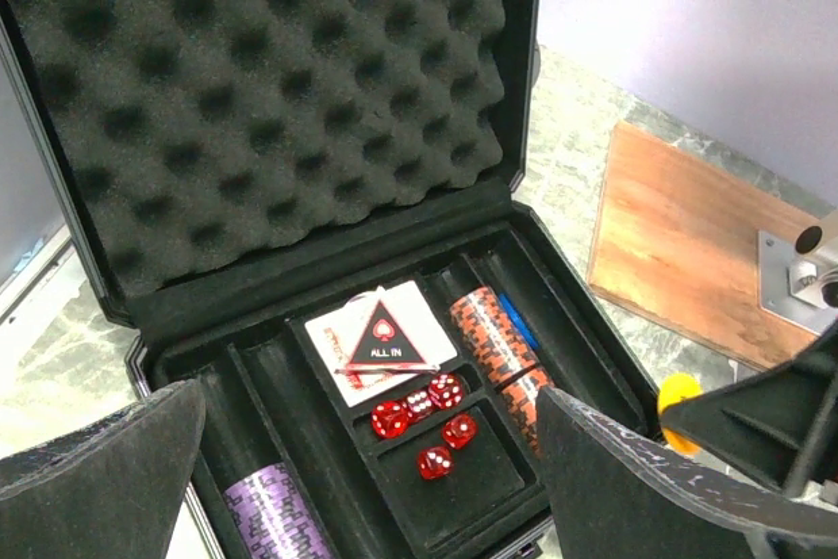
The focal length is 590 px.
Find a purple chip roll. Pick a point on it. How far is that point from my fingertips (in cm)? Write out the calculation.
Where the fingertips would meet: pixel (366, 397), depth ≈ 14.9 cm
Purple chip roll: pixel (279, 531), depth ≈ 31.8 cm
Ahead = object depth − fingertip depth = 31.8 − 14.9 = 16.9 cm
Right of the fingertips ≈ -5.5 cm
Down from the fingertips ≈ 9.3 cm
Straight-line distance = √(ahead² + right² + down²) = √(16.9² + (-5.5)² + 9.3²) = 20.1 cm
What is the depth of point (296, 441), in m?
0.373
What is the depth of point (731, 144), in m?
0.665
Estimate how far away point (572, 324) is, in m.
0.450
